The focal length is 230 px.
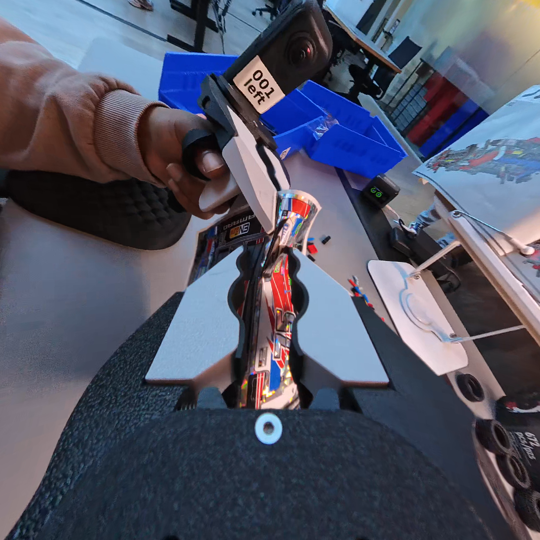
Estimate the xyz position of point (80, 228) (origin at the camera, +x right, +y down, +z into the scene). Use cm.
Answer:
(-21.5, -4.7, 25.7)

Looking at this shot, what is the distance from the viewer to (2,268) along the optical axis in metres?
0.21

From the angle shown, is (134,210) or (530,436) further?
(530,436)

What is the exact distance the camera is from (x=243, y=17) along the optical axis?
3831 mm

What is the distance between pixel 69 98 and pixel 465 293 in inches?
110.06

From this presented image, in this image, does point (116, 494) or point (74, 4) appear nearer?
point (116, 494)

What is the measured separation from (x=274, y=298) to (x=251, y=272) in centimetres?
2.1

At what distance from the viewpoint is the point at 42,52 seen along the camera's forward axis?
21.3 cm

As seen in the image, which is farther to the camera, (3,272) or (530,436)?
(530,436)

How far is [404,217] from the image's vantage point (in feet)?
7.70

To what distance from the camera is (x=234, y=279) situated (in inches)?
4.02

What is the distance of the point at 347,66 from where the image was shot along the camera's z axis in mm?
4294

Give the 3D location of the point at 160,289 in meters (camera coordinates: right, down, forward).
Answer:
(-0.128, 0.022, 0.264)

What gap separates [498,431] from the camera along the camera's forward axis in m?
0.35

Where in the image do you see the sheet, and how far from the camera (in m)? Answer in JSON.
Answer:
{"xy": [274, 315], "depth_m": 0.131}

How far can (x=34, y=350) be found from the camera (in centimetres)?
19.3

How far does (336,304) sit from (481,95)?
5.18 m

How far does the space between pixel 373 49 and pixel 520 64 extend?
216.2 cm
